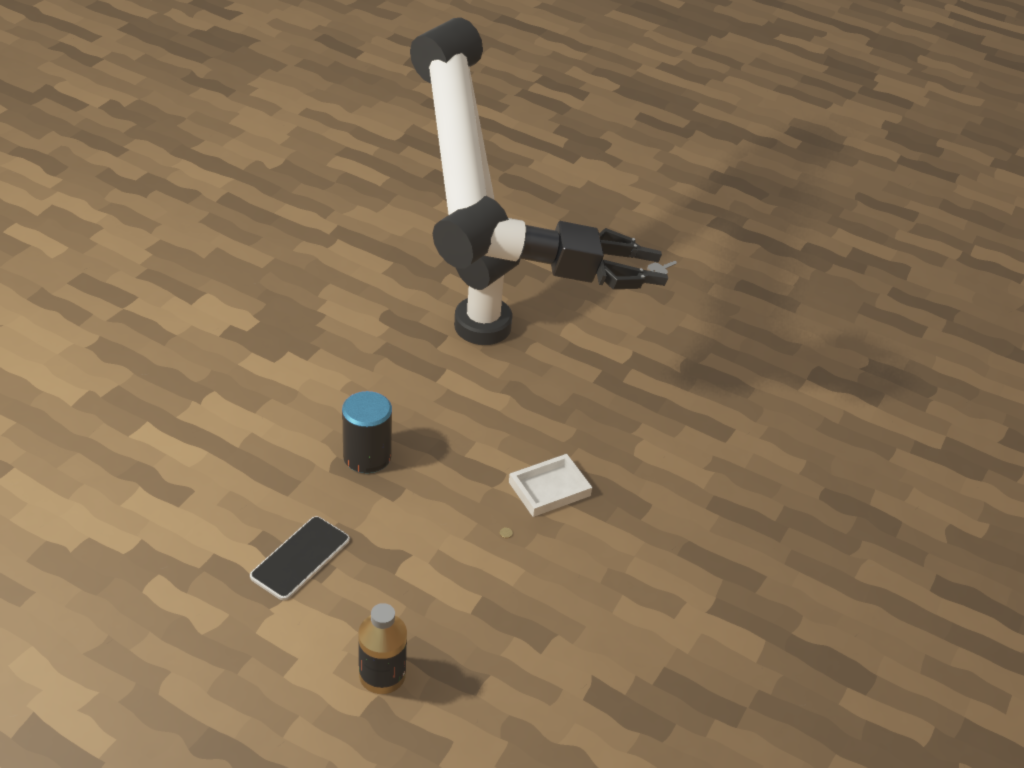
Pick the farther one: the bottle @ 382,650 or the tray @ 550,485. Reply in plain English.
Farther: the tray

Is the phone @ 299,558 in front of pixel 540,216, as seen from the camera? (yes/no)
yes

What's the length of the vector from the bottle @ 382,650 to the phone @ 299,558 (meters)? Reply in plain English.
approx 0.26 m

Which is closest to the camera between the can @ 367,431 and pixel 56,40? Reply in plain English.
That would be the can @ 367,431.

How far does the tray @ 550,485 sit from pixel 291,546 (meters)? Reply in plain English.
That's roughly 0.40 m.

